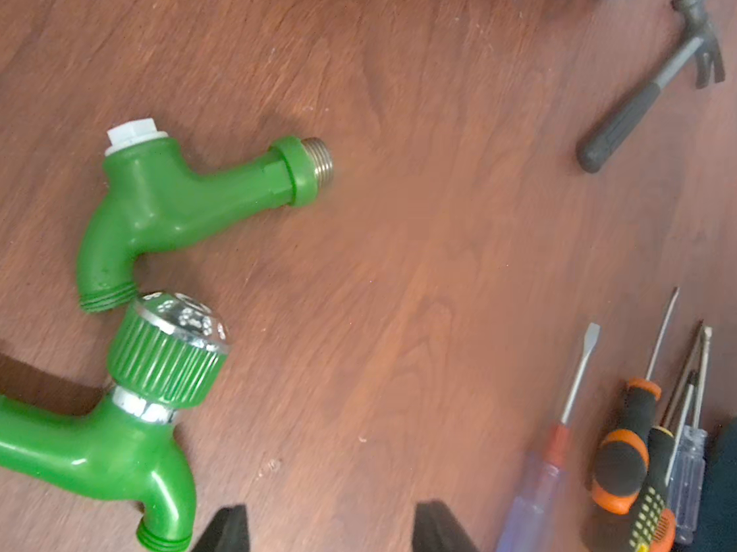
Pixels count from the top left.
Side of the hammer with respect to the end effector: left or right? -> right
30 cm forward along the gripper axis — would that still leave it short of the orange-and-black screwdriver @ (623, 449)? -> no
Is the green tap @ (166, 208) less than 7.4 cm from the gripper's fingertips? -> no
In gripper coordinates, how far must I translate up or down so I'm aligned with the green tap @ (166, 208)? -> up by 3.1 cm
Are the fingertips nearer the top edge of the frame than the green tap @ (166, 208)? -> no
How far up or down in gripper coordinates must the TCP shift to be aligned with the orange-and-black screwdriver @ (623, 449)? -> down by 13.5 cm
